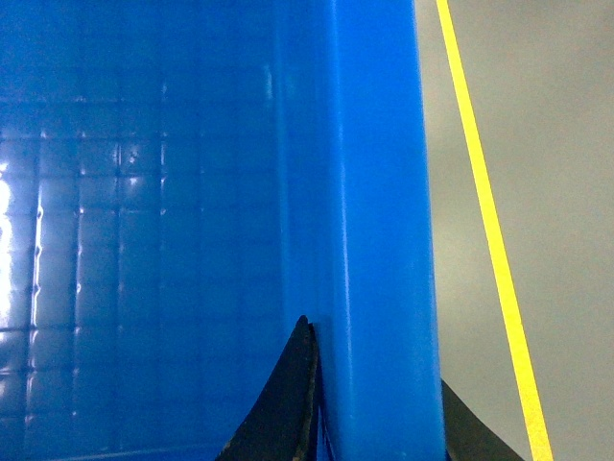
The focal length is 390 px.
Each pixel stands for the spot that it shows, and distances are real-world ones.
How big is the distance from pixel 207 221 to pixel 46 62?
13.6 centimetres

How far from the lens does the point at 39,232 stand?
21.4cm

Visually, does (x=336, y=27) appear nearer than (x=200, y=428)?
Yes

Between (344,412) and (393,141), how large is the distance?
45 millimetres

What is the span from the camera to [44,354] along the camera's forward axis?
0.679 ft

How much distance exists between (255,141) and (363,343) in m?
0.19

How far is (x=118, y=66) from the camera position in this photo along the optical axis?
224mm

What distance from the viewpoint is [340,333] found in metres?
0.06

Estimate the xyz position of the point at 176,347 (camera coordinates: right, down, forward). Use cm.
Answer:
(-7.4, 5.8, 20.7)

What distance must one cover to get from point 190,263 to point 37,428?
11.6cm

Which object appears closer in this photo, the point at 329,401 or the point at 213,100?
the point at 329,401

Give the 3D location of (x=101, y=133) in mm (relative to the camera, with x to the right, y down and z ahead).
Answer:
(-121, -61, 218)

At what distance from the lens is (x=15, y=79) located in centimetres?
22.5

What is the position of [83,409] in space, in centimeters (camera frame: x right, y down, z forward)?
(-12.3, 9.0, 20.5)

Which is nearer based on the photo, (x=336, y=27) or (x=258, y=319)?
(x=336, y=27)

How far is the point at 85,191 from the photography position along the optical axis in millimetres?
212

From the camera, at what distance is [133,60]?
0.23m

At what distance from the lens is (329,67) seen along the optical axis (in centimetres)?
6.9

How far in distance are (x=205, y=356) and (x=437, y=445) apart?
0.576 feet

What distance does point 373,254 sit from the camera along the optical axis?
0.209 feet

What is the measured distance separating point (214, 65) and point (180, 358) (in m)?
0.17
